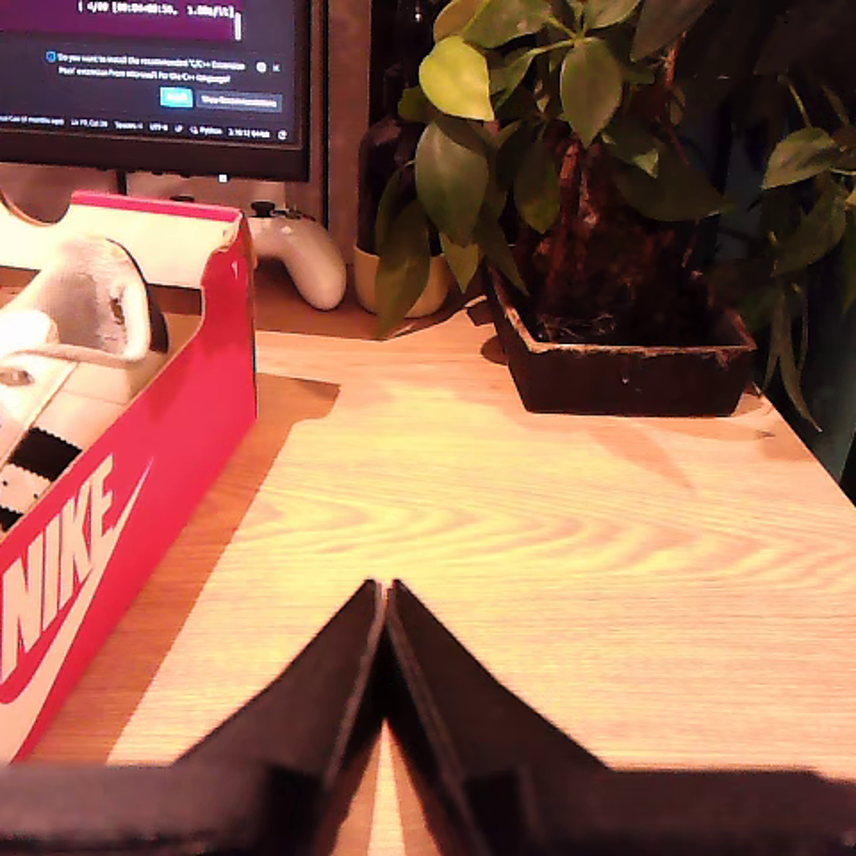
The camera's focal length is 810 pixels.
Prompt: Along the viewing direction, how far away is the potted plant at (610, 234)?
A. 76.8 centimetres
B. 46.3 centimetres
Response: B.

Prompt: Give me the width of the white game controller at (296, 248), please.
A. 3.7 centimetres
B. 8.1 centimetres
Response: A.

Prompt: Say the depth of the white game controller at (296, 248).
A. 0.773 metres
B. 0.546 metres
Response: B.

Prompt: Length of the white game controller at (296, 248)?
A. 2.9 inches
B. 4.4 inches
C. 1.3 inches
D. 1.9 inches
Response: A.

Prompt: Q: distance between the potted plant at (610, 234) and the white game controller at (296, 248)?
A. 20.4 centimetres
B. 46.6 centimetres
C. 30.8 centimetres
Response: A.

